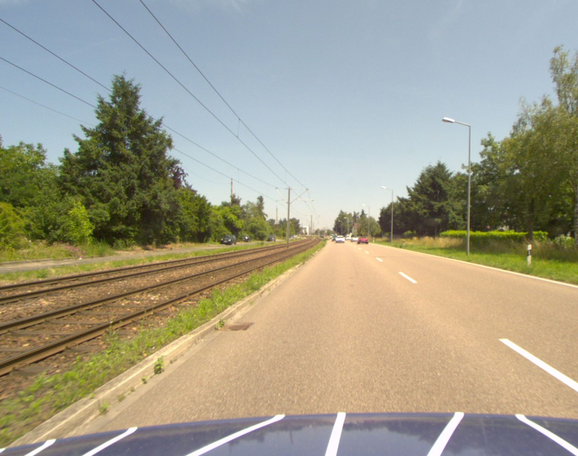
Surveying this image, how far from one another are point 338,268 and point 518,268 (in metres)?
7.92

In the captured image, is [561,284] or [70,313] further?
[561,284]

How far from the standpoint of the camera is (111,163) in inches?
1267

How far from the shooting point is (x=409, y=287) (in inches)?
398

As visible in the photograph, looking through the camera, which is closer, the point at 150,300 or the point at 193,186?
the point at 150,300

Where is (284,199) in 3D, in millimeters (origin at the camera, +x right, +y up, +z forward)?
(-95, 3405, 42881)

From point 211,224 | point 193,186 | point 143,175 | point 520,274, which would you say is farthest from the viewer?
point 193,186

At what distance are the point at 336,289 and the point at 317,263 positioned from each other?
9.43m

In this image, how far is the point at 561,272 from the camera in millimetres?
11274

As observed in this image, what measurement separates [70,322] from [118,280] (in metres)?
6.42

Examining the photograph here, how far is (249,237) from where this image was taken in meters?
69.2

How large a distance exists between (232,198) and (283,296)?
187 feet

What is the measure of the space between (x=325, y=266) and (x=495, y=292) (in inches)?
386

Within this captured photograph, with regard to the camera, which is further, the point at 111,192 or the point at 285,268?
the point at 111,192

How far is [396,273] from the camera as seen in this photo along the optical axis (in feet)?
45.8

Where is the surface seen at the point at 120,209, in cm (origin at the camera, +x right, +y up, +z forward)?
(-1290, 137, 3019)

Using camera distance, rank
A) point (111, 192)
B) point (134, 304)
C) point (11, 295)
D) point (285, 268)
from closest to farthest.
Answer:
point (134, 304) < point (11, 295) < point (285, 268) < point (111, 192)

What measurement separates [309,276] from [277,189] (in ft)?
98.4

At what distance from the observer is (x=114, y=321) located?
736 centimetres

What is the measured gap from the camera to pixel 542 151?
1876 cm

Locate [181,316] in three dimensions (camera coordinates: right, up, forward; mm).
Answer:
(-2132, -1849, 7617)

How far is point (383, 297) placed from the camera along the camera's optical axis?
8.80m

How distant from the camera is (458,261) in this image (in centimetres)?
1826
